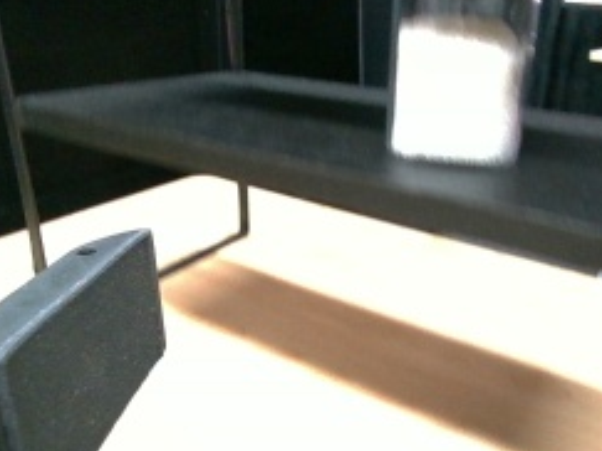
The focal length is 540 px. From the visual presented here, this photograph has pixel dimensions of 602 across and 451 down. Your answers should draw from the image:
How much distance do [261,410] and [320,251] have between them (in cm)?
20.4

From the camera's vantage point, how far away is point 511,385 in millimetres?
324

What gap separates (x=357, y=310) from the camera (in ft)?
1.329

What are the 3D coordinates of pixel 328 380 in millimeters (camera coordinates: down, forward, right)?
(95, 334, 18)

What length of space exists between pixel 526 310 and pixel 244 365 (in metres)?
0.217

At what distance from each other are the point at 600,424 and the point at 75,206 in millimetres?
529

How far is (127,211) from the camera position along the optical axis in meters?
0.580

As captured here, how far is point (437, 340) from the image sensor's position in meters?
0.368

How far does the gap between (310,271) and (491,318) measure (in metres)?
0.154

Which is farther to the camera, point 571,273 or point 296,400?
point 571,273

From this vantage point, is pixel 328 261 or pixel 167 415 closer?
pixel 167 415

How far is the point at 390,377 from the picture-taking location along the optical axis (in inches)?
13.14

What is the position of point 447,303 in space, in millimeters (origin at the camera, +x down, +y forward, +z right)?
(61, 413, 115)

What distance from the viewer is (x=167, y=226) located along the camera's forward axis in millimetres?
545

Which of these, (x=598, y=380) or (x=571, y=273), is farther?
(x=571, y=273)

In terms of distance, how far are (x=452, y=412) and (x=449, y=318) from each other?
0.326ft

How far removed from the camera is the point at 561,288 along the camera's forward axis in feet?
1.408

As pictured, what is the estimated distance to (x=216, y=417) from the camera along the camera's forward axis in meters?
0.308

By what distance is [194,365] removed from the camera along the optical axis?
0.349 metres

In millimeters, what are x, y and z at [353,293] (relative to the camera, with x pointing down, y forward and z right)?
(54, 428, 42)

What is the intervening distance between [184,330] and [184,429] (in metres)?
0.094
